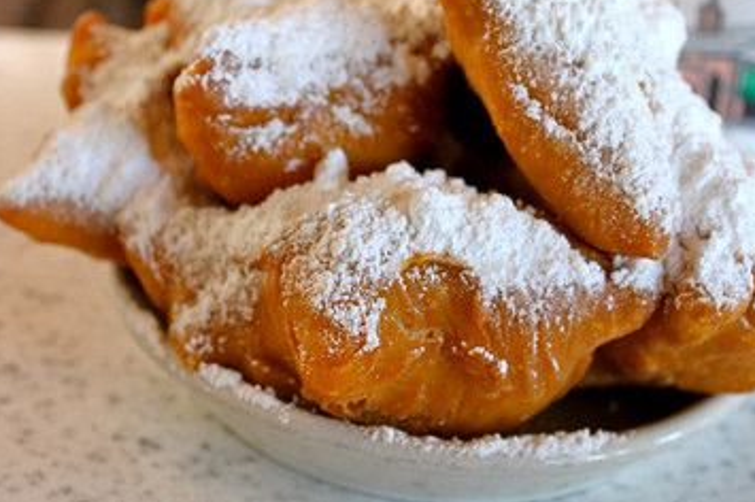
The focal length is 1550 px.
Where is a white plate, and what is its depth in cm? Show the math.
Position in the image: (428, 458)
Opposite edges: (135, 339), (713, 424)
Size in the image = √((713 - 135)² + (424 - 339)²) = 584 px
Actual size ≈ 12.5 cm
Depth = focal length · actual size / size in the image = 1550 · 12.5 / 584 = 33.2 cm
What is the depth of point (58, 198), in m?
0.36
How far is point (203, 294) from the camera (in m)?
0.34
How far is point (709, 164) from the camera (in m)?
0.34
